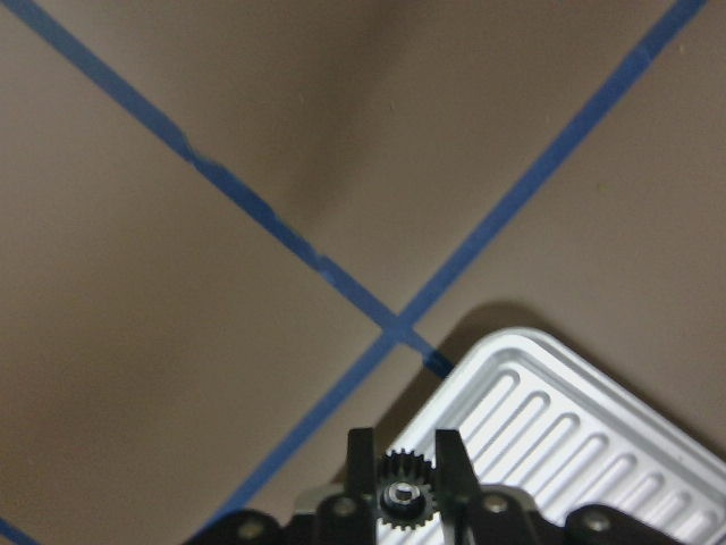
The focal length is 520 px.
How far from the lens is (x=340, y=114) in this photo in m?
0.232

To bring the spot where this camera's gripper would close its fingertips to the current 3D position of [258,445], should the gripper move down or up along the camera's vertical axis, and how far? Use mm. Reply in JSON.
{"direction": "down", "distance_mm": 34}

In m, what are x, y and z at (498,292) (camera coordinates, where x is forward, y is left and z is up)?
(0.251, -0.062, -0.011)

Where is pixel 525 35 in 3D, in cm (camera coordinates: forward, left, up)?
(22.2, -6.6, 9.9)

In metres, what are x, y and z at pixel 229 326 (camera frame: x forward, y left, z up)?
(0.260, 0.070, -0.029)

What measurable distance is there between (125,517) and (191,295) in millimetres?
140

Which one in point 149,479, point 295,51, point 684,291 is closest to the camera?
point 295,51

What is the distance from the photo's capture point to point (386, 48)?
0.736ft

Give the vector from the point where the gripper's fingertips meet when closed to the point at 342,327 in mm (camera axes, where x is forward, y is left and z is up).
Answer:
(99, 25, 31)

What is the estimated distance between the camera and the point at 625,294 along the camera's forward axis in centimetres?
25.1

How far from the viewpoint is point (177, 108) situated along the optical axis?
0.233 m

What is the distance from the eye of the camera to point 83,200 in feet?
0.804

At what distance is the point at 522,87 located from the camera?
0.747ft

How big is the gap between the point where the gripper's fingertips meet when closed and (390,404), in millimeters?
110

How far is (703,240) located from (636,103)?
2.84 inches

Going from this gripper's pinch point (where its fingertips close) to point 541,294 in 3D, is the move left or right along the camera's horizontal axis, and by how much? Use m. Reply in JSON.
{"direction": "right", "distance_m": 0.072}

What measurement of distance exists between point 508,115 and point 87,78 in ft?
0.611

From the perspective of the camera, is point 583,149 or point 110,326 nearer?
point 583,149

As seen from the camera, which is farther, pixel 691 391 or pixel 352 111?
pixel 691 391

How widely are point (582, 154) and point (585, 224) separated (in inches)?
1.25

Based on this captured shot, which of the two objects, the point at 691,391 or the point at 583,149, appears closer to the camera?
the point at 583,149

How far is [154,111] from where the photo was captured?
233mm

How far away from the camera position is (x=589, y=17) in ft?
0.721

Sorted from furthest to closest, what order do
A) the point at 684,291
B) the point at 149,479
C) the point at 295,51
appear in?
the point at 149,479, the point at 684,291, the point at 295,51

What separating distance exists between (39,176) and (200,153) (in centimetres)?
7.7

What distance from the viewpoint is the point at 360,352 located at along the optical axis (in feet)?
0.860

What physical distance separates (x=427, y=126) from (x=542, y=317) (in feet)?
0.350
